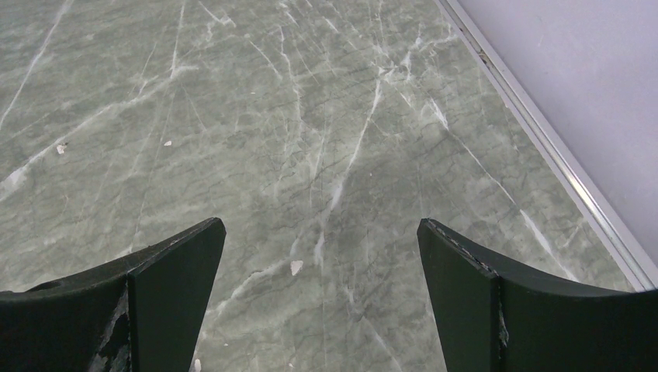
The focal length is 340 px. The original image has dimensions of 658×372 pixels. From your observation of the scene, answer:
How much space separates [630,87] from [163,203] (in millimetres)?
333

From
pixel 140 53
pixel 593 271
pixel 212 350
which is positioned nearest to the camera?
pixel 212 350

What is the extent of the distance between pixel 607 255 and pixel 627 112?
0.352 feet

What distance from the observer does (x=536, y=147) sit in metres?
0.25

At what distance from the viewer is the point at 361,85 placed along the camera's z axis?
0.915ft

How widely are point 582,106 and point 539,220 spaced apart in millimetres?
119

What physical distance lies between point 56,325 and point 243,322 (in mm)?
141

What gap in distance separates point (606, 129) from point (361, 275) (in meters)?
0.22

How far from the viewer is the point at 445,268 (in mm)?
114

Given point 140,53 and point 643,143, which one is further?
point 140,53

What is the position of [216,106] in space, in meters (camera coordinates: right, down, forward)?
(-0.093, -0.061, 0.265)

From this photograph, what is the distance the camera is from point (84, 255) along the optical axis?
206 mm

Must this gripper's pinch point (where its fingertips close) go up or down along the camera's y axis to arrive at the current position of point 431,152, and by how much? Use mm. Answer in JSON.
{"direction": "up", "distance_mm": 43}

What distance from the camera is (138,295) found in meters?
0.09

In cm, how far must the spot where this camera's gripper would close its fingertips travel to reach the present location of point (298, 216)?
7.5

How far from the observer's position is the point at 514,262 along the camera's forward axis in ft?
0.31

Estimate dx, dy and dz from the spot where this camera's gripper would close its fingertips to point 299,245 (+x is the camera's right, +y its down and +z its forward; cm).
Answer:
(-1.7, 2.0, 6.4)

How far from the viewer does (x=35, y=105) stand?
261 mm

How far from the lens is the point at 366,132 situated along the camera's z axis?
257 millimetres

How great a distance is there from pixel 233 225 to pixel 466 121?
191 mm

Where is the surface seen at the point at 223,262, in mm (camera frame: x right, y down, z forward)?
(-69, 48, 207)

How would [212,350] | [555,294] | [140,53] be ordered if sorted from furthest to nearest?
[140,53]
[212,350]
[555,294]

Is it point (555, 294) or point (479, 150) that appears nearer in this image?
point (555, 294)

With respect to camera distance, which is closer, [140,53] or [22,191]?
[22,191]

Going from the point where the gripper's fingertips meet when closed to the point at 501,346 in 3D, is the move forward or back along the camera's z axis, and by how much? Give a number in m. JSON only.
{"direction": "back", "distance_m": 0.073}

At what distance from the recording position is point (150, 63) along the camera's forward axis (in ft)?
0.94

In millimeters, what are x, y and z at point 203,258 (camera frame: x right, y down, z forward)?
(-50, 28, 127)
